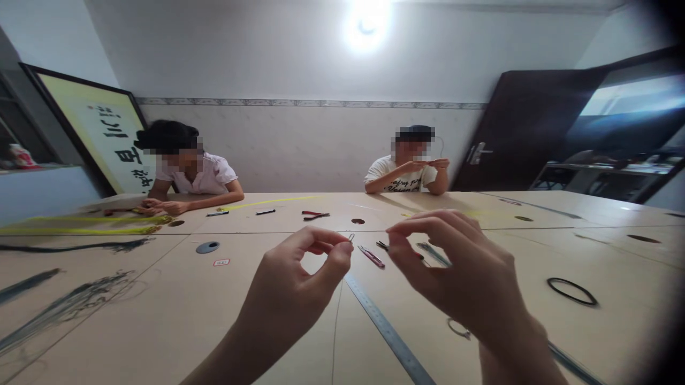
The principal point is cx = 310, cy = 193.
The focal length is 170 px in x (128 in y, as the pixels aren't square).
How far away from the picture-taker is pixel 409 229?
0.134 metres

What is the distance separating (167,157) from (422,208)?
1.259 meters

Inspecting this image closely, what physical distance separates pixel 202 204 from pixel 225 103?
5.116ft

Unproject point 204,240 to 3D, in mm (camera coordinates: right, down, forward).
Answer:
(-349, 206, 558)

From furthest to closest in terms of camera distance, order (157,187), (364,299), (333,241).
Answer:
(157,187) > (364,299) > (333,241)

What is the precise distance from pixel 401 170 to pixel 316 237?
2.872ft

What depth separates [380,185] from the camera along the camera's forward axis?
3.303ft

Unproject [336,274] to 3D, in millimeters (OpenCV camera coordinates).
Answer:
(18, 75, 117)

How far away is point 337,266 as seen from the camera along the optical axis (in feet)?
0.390

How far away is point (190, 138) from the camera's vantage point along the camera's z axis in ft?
2.590

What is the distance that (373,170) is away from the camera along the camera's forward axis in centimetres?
115.1

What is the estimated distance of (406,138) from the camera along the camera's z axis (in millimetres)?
1022

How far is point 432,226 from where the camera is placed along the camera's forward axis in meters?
0.124

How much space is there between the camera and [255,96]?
164.0 centimetres

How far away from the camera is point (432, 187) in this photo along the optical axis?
101.9 centimetres

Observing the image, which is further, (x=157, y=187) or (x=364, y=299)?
(x=157, y=187)

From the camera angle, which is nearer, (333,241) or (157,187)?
(333,241)

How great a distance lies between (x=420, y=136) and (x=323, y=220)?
913mm

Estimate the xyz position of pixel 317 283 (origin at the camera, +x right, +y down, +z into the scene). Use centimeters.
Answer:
(0.4, 8.0, 11.3)

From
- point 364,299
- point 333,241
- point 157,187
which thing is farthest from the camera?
point 157,187

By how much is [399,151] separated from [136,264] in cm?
132.0

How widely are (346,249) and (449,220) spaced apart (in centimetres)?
8.3
